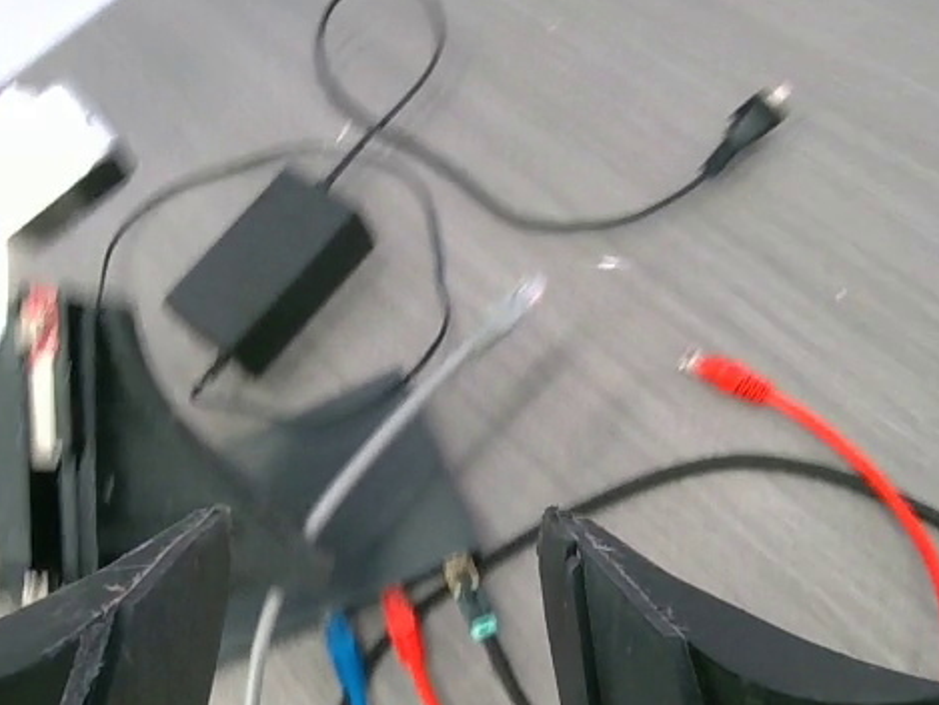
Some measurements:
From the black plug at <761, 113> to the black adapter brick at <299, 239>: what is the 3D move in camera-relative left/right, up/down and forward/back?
Left 23.6cm, down 6.0cm, forward 1.9cm

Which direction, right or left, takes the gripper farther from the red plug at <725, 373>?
Left

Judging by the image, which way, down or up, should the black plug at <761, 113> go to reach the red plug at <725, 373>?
Down

